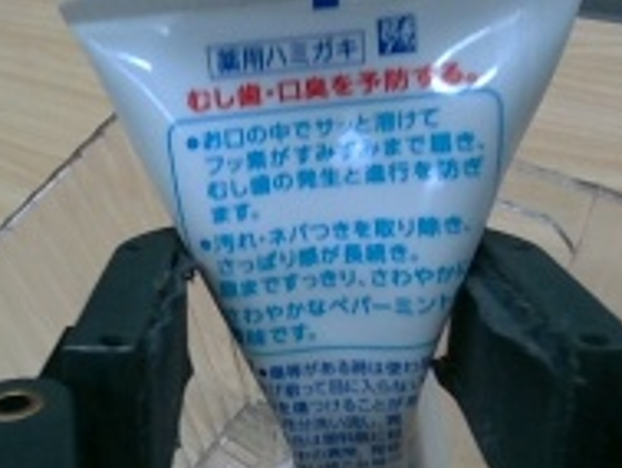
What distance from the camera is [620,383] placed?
0.236ft

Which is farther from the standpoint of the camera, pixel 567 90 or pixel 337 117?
pixel 567 90

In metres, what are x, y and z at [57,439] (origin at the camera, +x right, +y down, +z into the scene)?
(-0.022, 0.018, 0.061)

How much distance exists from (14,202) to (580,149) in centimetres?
22.9

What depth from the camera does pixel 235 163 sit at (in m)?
0.09

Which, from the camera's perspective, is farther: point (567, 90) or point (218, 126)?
point (567, 90)

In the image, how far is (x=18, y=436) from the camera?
61 mm

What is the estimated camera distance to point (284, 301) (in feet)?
0.29

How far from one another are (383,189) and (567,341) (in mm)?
26

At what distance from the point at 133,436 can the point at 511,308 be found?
46mm

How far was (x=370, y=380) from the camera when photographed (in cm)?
9.0

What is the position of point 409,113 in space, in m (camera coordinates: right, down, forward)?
(0.011, -0.014, 0.084)

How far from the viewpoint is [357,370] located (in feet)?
0.29

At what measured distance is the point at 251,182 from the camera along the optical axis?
8.6 cm

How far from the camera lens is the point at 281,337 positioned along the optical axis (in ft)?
0.29

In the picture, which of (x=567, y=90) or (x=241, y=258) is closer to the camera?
(x=241, y=258)

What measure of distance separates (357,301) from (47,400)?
3.8 centimetres

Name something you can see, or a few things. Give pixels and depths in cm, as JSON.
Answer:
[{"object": "white toothpaste tube", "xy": [330, 189], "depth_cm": 8.6}]
